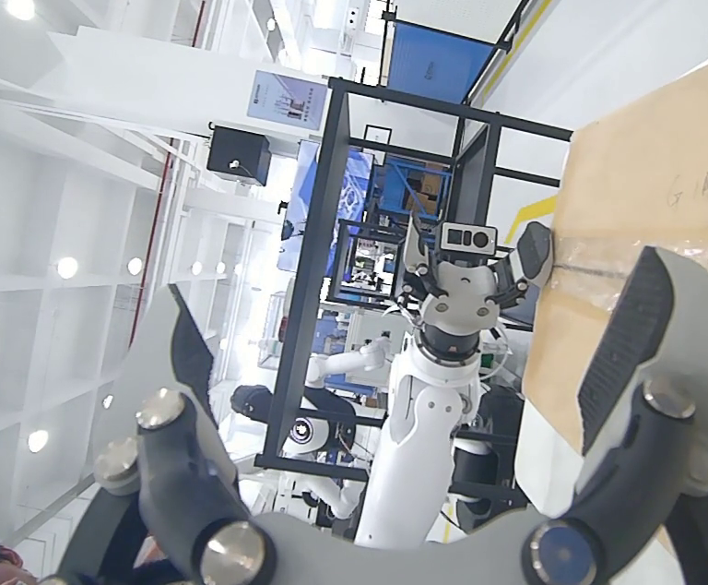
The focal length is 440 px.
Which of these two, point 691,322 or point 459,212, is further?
point 459,212

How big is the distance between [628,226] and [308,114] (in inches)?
130.82

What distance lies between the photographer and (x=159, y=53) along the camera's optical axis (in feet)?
10.72

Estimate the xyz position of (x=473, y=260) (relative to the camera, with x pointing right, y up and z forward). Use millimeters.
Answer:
(110, 23, 420)

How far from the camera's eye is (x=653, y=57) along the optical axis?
142.7 cm

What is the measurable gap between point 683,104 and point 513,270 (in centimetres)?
21.1

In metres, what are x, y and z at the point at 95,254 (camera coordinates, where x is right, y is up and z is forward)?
(-2.338, 0.322, 4.346)

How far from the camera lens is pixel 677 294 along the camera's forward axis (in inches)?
3.03

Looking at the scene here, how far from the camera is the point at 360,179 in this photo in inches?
136.95

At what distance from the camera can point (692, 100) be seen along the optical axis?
8.19 inches

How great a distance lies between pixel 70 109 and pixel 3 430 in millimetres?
2485

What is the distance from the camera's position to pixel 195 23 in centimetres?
455.3

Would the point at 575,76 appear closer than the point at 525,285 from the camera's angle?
No

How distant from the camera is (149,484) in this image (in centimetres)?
7.7

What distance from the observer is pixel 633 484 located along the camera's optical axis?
2.57 inches

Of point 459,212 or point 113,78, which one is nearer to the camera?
point 459,212

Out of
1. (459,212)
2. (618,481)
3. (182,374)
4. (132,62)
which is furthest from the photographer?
(132,62)

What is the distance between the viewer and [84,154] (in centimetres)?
387.4

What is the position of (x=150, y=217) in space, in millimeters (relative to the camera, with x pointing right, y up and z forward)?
(-2141, 745, 4940)

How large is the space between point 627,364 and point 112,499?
3.73 inches

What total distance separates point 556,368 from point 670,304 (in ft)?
0.93

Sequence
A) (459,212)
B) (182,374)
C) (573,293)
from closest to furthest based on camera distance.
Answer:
(182,374) → (573,293) → (459,212)

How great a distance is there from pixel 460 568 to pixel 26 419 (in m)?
4.83
